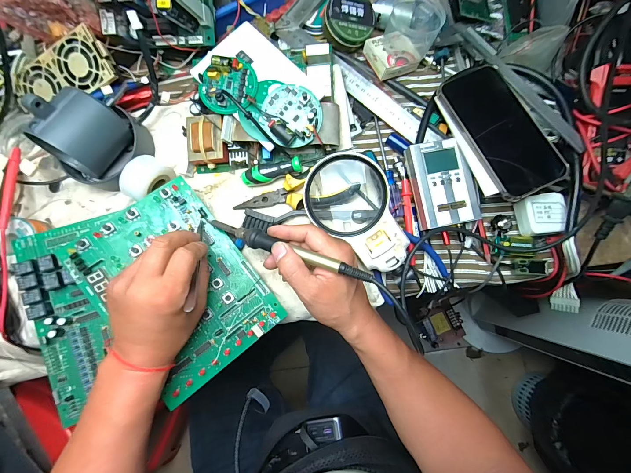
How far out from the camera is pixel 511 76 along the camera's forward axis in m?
0.350

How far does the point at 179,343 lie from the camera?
0.290m

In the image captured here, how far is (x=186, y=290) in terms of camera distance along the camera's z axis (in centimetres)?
27.1

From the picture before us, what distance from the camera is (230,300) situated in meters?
0.349

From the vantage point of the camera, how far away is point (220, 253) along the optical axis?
35.9 cm

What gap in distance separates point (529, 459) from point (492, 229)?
0.994 m

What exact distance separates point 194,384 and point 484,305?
864mm

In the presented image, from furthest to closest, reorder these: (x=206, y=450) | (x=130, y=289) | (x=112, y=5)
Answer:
(x=206, y=450) → (x=112, y=5) → (x=130, y=289)

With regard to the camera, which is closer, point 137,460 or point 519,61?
point 137,460

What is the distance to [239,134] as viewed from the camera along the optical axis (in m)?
0.368

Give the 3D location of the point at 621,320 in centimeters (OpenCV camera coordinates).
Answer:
(56.3, 15.4, 54.4)

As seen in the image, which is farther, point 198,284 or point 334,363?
point 334,363

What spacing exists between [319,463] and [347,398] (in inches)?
5.77

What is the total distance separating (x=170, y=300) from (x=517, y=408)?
1.115 metres

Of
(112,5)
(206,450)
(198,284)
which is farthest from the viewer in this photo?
(206,450)

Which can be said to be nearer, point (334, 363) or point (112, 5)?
point (112, 5)

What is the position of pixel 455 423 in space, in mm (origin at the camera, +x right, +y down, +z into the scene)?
(143, 191, 303)

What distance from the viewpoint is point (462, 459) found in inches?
11.52

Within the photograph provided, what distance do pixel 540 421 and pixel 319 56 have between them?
97.4 cm

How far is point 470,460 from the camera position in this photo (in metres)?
0.292

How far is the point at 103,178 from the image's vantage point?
1.236ft

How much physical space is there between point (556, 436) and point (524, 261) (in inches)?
26.03

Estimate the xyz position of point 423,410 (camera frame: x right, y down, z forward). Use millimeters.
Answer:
(112, 181, 307)
